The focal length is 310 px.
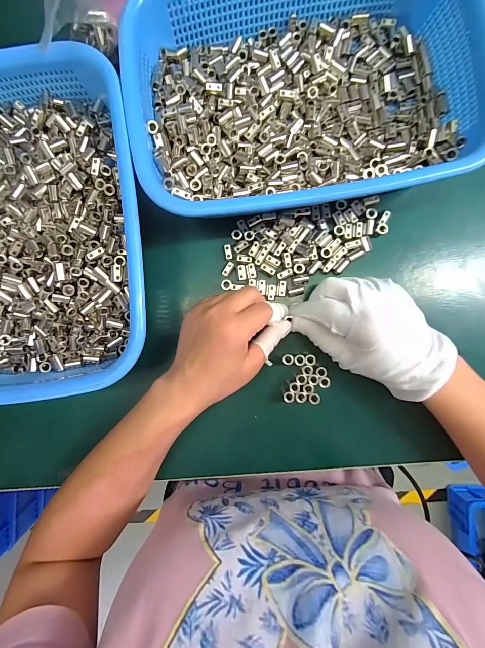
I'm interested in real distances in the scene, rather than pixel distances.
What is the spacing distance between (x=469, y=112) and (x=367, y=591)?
341 mm

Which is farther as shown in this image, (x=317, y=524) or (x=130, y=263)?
(x=130, y=263)

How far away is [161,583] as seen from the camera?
0.19 meters

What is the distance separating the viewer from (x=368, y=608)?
0.17 meters

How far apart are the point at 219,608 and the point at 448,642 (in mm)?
108

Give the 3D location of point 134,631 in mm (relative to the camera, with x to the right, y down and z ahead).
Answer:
(-58, 161, 173)

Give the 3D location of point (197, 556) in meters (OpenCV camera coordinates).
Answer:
(-0.028, 0.139, 0.196)

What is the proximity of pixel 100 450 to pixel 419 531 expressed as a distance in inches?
9.44

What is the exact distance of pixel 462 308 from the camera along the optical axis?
298 millimetres

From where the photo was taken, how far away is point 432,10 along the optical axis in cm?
26.0

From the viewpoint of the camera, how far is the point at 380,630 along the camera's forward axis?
0.543ft

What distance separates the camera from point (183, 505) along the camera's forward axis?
24.6 centimetres

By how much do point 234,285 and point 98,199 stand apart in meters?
0.14

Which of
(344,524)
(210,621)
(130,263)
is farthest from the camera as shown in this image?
(130,263)

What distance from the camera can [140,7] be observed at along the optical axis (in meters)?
0.23

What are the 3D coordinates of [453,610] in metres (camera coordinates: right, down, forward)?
(0.104, 0.141, 0.171)

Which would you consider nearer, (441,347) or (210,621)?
(210,621)

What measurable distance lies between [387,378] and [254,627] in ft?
0.58

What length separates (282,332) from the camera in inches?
10.81

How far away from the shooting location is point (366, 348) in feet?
0.79

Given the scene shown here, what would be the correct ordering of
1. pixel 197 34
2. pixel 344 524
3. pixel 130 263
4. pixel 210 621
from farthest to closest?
1. pixel 197 34
2. pixel 130 263
3. pixel 344 524
4. pixel 210 621

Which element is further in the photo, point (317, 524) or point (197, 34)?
point (197, 34)

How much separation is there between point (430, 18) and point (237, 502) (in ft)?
1.44
